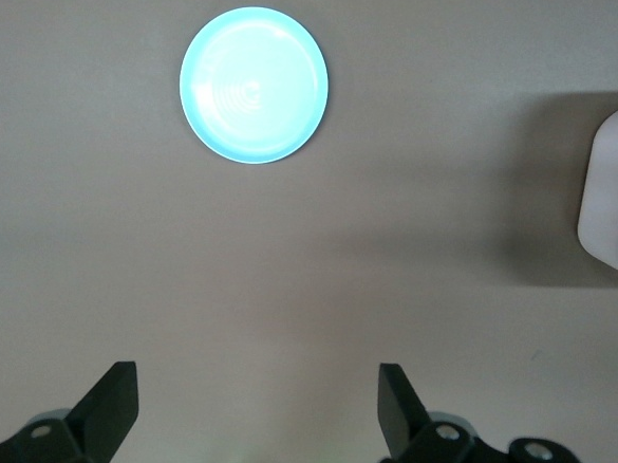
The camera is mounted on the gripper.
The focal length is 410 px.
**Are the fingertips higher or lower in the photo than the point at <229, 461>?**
In the photo, the fingertips appear higher than the point at <229, 461>.

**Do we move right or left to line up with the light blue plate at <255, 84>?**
I'd say left.

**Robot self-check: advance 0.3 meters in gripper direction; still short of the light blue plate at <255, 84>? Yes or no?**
Yes.

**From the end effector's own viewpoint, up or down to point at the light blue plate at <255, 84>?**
The answer is up.

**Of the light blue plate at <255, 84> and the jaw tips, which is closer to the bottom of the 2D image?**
The jaw tips are closer to the bottom edge than the light blue plate at <255, 84>.

